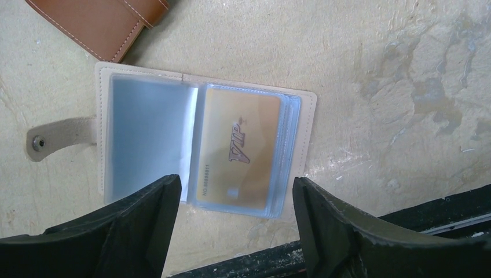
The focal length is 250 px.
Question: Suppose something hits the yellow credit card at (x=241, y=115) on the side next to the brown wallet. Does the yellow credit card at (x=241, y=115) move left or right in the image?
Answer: right

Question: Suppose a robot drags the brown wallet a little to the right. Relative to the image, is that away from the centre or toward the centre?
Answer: toward the centre

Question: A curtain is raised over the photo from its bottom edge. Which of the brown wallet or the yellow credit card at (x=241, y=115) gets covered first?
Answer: the yellow credit card

